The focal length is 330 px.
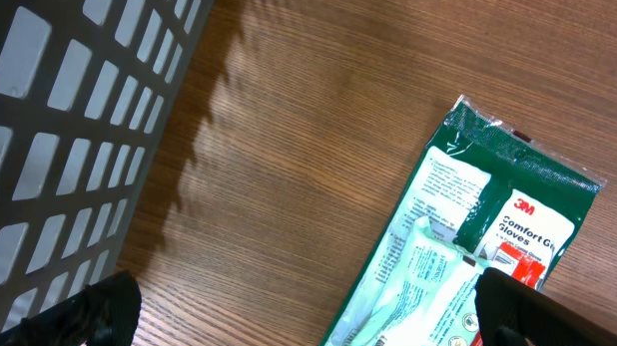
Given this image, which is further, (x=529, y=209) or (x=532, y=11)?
(x=532, y=11)

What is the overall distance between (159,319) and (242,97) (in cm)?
19.5

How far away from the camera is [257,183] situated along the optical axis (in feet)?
0.872

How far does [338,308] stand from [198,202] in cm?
14.4

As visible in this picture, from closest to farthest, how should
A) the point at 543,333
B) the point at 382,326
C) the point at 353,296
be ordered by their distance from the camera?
the point at 543,333 < the point at 382,326 < the point at 353,296

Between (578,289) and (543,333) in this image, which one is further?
(578,289)

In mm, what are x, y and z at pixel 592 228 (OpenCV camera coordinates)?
(236, 47, 266)

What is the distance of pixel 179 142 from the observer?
10.50 inches

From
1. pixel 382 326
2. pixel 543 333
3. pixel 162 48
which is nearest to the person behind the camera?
pixel 543 333

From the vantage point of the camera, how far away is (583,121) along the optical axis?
0.882 feet

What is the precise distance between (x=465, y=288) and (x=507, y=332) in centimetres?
17.4

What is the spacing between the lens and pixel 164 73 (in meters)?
0.207

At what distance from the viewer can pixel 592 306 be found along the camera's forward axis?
0.265 m

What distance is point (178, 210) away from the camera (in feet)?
0.870

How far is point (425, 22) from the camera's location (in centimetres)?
27.0

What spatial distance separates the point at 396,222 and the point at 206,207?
0.506 feet

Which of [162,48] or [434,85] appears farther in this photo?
[434,85]

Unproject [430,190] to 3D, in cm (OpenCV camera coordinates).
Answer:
(9.6, 1.4, 25.5)

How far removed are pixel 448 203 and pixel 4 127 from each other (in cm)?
26.0

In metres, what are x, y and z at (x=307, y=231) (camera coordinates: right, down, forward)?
(-0.001, 0.048, 0.265)

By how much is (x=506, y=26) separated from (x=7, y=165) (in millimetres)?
337

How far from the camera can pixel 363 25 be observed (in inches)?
10.63

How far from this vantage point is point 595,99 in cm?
26.9
